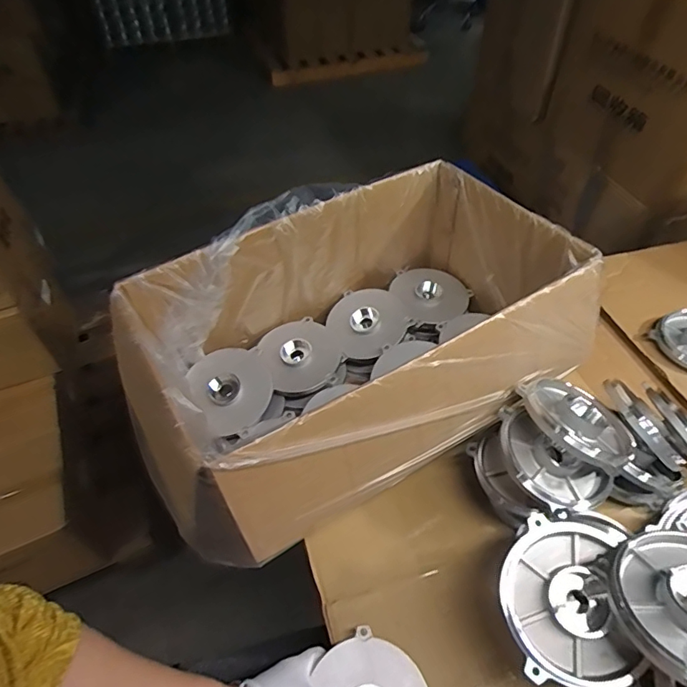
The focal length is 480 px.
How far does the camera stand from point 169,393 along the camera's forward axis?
0.400 metres

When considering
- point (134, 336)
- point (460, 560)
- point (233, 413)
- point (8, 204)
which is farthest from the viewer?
point (8, 204)

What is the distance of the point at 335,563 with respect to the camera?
0.504 meters

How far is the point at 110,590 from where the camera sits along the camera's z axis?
3.785 feet

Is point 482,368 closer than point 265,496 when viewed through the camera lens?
No

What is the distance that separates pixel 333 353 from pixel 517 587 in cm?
33.5

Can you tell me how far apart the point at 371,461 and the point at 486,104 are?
6.019 ft

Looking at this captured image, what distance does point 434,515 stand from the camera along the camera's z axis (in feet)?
1.779

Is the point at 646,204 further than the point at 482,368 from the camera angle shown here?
Yes

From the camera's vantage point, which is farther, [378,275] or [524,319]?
[378,275]

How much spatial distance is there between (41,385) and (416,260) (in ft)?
3.092

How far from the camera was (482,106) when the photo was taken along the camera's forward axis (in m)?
1.883

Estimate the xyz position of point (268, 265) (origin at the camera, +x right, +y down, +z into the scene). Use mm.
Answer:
(-91, -95, 582)

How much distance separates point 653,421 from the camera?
51.8cm

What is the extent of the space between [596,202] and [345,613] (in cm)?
144.8

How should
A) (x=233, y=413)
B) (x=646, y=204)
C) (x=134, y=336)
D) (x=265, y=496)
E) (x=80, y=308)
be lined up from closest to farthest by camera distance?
(x=265, y=496), (x=134, y=336), (x=233, y=413), (x=646, y=204), (x=80, y=308)

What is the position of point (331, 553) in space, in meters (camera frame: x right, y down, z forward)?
(-0.013, 0.222, 0.509)

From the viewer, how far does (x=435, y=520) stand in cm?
53.9

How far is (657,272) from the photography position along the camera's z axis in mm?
793

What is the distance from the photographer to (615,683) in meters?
0.348

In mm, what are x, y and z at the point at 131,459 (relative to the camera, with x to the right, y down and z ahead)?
(-568, 311, 1291)

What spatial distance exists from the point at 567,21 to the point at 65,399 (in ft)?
5.696

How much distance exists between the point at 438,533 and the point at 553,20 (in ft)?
5.261
